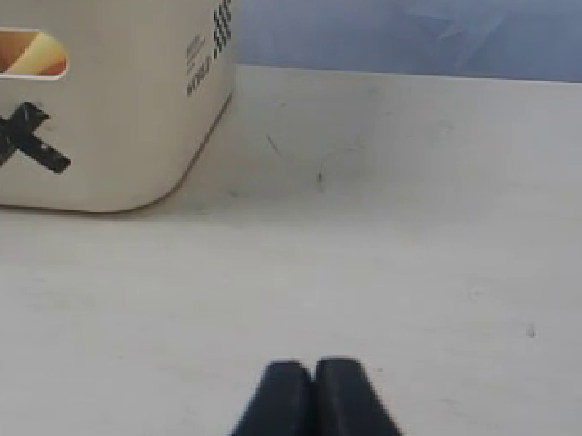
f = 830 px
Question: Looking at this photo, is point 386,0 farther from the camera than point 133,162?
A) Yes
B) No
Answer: A

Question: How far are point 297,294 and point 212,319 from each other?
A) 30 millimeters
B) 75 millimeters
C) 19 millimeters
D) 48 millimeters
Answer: D

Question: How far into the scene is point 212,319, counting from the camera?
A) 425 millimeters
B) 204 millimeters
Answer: A

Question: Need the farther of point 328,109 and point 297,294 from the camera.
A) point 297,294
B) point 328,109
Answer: B

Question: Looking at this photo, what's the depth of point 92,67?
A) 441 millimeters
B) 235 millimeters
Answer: A

